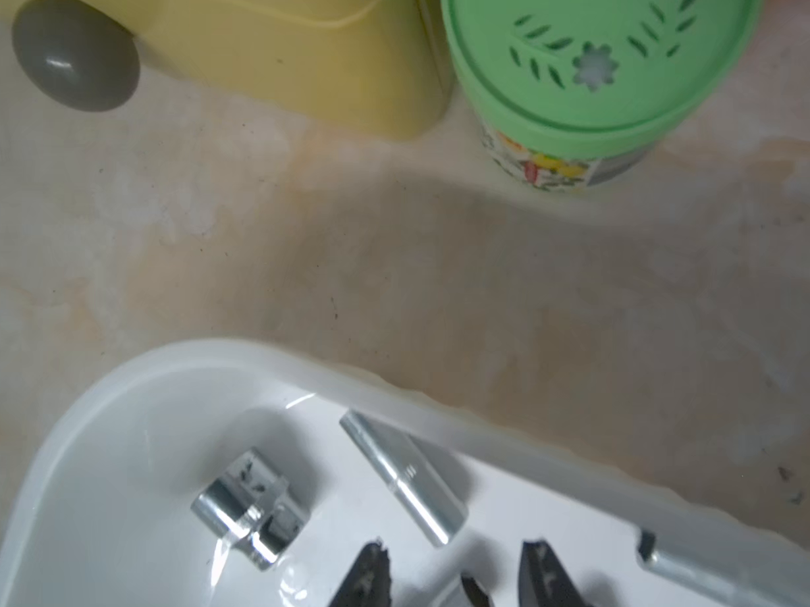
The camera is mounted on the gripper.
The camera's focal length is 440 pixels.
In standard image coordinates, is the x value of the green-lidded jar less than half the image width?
No.
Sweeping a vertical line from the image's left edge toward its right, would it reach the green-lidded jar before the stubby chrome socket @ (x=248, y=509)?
No.
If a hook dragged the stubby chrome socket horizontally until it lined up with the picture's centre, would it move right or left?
Right.
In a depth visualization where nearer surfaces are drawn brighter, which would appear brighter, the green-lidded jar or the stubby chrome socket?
The green-lidded jar.
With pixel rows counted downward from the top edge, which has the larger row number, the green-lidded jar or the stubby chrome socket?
The stubby chrome socket.
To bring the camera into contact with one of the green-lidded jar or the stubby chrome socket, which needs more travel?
The stubby chrome socket.
